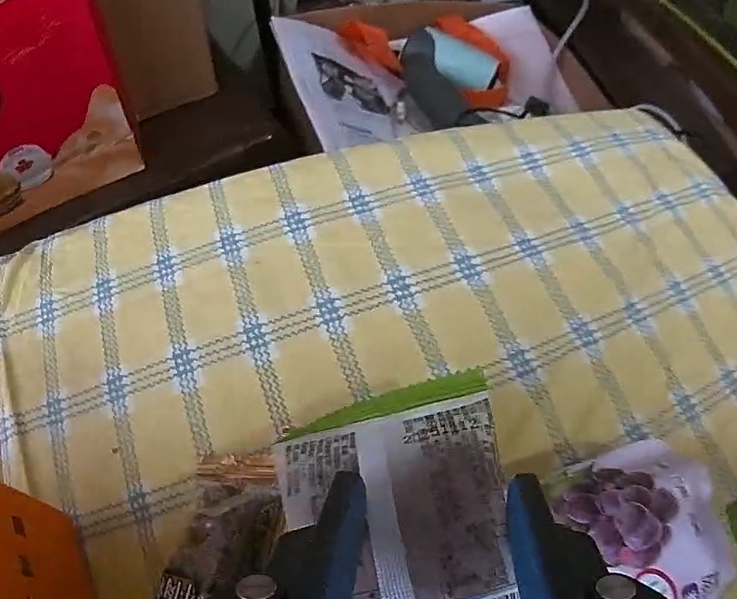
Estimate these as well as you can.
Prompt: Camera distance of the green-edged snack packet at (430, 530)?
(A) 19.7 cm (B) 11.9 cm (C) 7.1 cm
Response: B

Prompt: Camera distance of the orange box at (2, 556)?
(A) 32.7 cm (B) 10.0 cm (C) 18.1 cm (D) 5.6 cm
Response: B

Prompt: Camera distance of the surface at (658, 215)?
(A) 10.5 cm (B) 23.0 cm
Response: B

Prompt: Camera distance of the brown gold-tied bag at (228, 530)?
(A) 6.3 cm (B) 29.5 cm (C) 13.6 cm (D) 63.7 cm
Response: C

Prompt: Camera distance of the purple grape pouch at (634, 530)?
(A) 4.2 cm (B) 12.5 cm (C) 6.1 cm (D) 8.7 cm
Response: B

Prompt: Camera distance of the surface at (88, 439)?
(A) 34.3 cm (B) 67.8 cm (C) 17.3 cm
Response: C

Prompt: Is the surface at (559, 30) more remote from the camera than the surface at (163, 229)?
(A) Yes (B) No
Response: A

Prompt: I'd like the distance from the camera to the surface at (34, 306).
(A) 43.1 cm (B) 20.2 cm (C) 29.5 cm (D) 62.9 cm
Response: B

